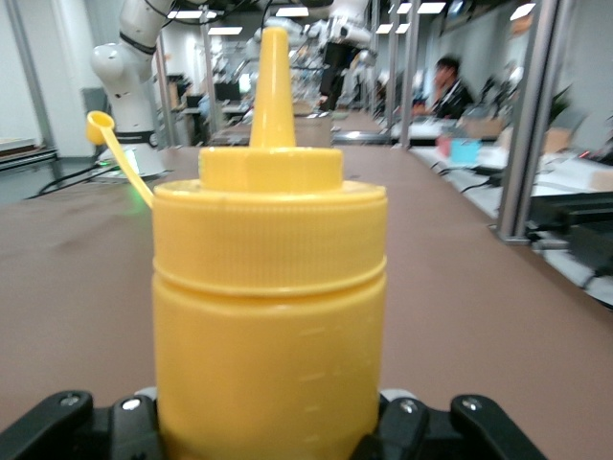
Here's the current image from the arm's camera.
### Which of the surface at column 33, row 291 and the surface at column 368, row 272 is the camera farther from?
surface at column 33, row 291

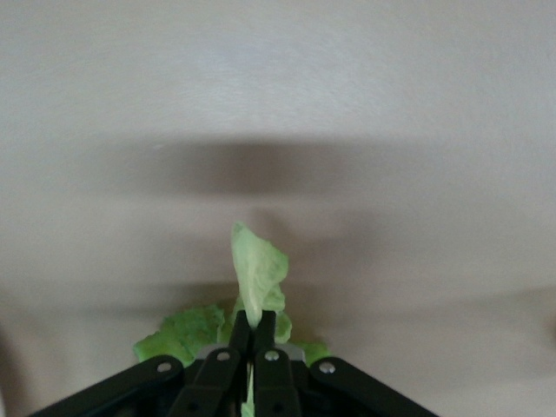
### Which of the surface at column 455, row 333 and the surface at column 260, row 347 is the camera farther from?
surface at column 455, row 333

